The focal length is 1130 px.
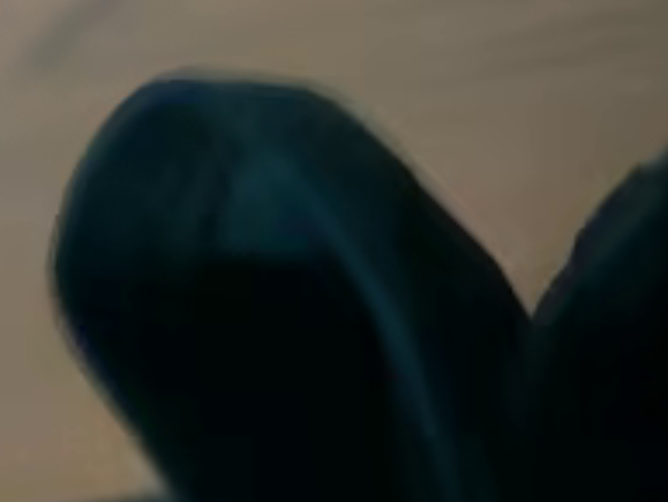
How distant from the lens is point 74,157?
386mm

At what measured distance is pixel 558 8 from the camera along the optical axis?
333 mm

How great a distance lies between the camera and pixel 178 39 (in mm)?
386

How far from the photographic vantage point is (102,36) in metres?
0.40

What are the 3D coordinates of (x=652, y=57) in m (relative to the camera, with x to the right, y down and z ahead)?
(0.089, -0.053, 0.315)

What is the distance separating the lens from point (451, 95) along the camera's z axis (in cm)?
33.7

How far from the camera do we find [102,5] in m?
0.40

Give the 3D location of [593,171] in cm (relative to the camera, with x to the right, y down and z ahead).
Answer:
(7.2, -2.1, 31.0)

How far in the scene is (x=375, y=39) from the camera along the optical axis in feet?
1.16

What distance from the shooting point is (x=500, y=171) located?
32.2 cm

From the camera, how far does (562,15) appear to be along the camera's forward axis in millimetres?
331
